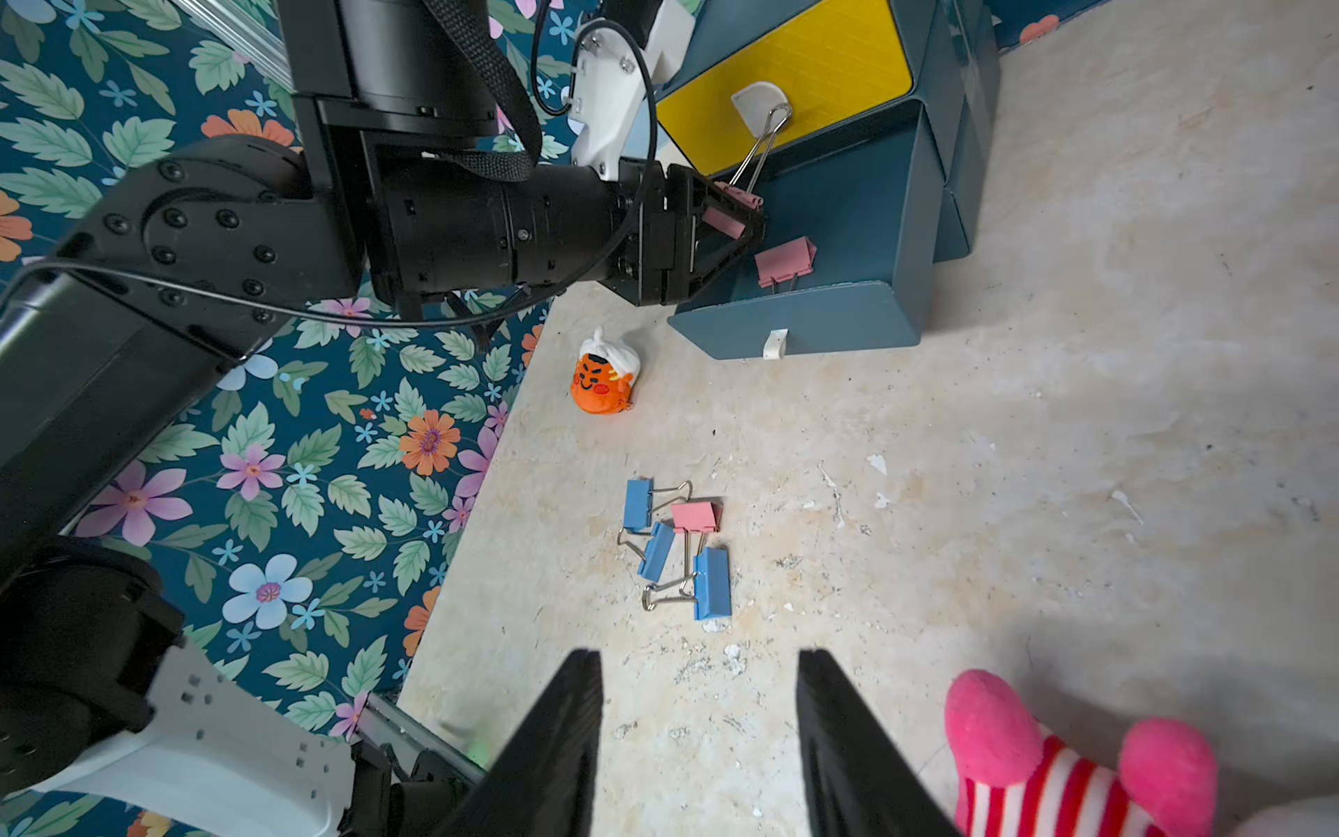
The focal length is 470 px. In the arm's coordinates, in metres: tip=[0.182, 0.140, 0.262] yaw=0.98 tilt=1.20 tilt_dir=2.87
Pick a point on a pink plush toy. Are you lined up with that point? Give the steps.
Pink plush toy: pixel (1029, 789)
Going straight down, the gripper lands at: (945, 729)
Error right in the picture ~ 0.025 m
Error up in the picture ~ -0.019 m
Picture right, in the arm's axes = (cos(yaw), sin(yaw)) = (cos(0.98), sin(0.98)) = (0.557, 0.830)
Picture up, in the arm's axes = (-sin(yaw), cos(yaw)) = (-0.830, 0.557)
Move = error right * picture right + error up * picture up = 0.025 * (0.557, 0.830) + (-0.019) * (-0.830, 0.557) = (0.030, 0.010) m
Target = tip + move = (0.182, 0.140) + (0.030, 0.010) = (0.212, 0.150) m
Length of the move = sqrt(0.030**2 + 0.010**2) = 0.032 m
Lined up (within 0.02 m)? 0.032 >= 0.02, so no
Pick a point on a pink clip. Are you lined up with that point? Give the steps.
Pink clip: pixel (783, 263)
Going straight down, the gripper lands at: (945, 729)
Error right in the picture ~ -0.026 m
Error up in the picture ~ 0.287 m
Picture right, in the arm's axes = (cos(yaw), sin(yaw)) = (cos(0.98), sin(0.98)) = (0.557, 0.830)
Picture up, in the arm's axes = (-sin(yaw), cos(yaw)) = (-0.830, 0.557)
Move = error right * picture right + error up * picture up = -0.026 * (0.557, 0.830) + 0.287 * (-0.830, 0.557) = (-0.253, 0.138) m
Target = tip + move = (0.182, 0.140) + (-0.253, 0.138) = (-0.071, 0.278) m
Length of the move = sqrt((-0.253)**2 + 0.138**2) = 0.288 m
Lined up (within 0.02 m)? 0.288 >= 0.02, so no
